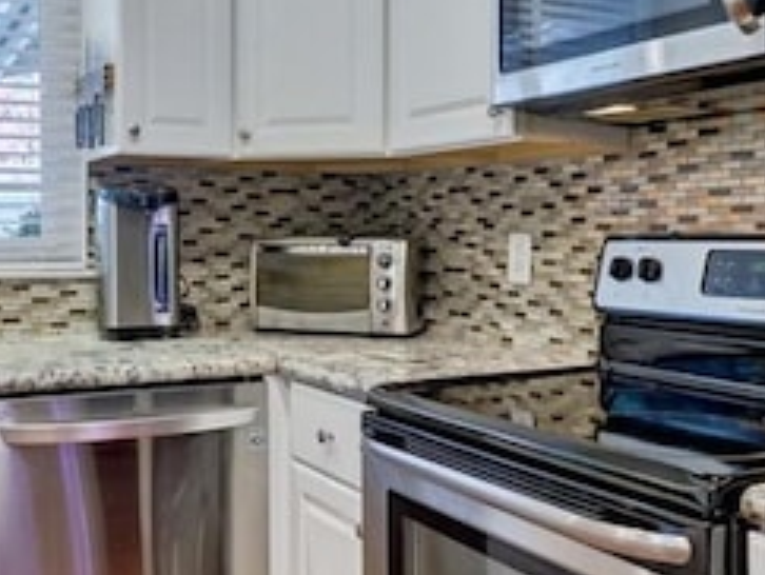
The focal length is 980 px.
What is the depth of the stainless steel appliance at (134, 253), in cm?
242.4
